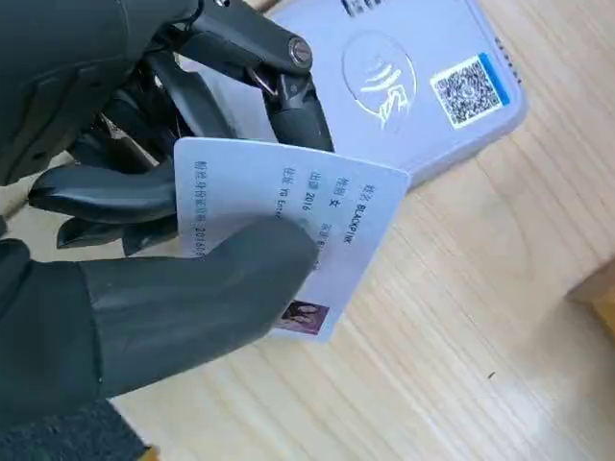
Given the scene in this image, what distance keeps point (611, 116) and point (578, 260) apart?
6.7 cm

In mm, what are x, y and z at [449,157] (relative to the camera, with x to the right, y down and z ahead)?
(53, -27, 157)

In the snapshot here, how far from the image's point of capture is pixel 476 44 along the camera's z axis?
0.153 meters

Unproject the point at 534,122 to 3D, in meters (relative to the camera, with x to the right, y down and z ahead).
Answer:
(0.101, -0.048, 0.187)

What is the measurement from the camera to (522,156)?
0.609 feet

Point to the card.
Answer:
(334, 254)

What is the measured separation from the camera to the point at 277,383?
0.558 ft

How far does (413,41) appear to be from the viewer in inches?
5.98

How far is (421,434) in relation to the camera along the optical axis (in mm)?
176

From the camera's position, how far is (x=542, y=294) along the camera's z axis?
185mm

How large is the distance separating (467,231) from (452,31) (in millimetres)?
82

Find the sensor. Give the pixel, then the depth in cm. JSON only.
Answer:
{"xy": [394, 87], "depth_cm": 15.1}

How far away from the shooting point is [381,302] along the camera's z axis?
0.584 feet

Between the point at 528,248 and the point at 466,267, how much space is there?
1.15 inches

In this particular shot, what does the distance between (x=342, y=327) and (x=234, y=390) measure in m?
0.052

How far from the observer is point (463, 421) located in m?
0.179
